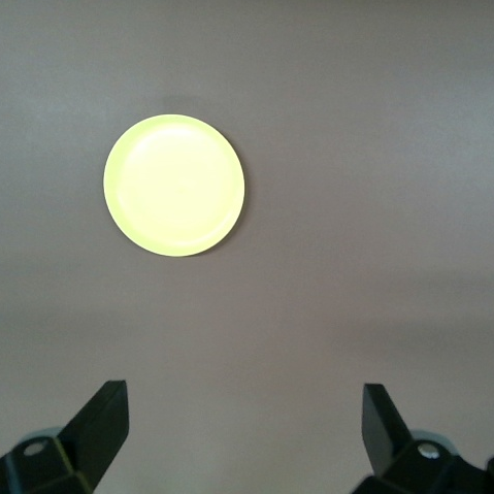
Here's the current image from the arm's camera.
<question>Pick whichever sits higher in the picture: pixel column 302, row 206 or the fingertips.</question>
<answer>In the picture, pixel column 302, row 206 appears higher than the fingertips.</answer>
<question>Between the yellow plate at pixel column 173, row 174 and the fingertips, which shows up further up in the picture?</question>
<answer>The yellow plate at pixel column 173, row 174 is further up in the picture.</answer>
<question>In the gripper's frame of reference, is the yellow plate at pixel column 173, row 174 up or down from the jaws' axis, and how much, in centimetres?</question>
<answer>It's 11.4 cm up in the gripper's frame.</answer>
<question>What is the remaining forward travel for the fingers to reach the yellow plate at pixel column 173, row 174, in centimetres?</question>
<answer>Close to 38.5 cm.</answer>
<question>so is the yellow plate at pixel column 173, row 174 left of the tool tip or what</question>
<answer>Yes.</answer>
